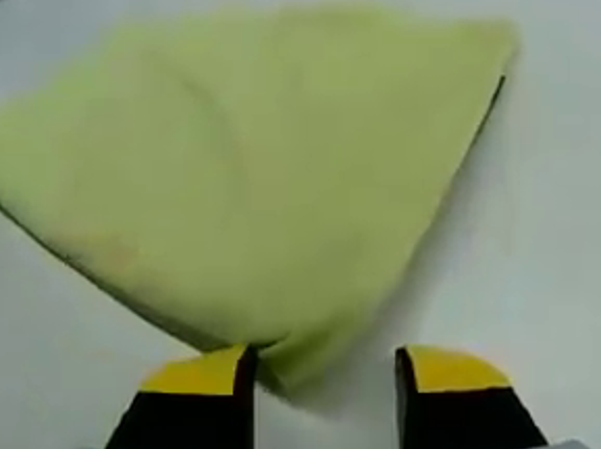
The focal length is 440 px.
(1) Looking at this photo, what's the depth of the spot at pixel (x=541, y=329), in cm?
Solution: 11.6 centimeters
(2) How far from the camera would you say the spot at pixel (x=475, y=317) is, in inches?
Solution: 5.0 inches
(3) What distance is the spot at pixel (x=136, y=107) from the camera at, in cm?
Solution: 26.6 centimeters
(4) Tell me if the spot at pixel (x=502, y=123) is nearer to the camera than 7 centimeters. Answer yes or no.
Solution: No
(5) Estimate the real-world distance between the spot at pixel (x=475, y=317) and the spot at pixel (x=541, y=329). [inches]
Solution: 0.8 inches
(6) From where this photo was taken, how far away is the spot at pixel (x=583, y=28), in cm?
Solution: 19.8 centimeters
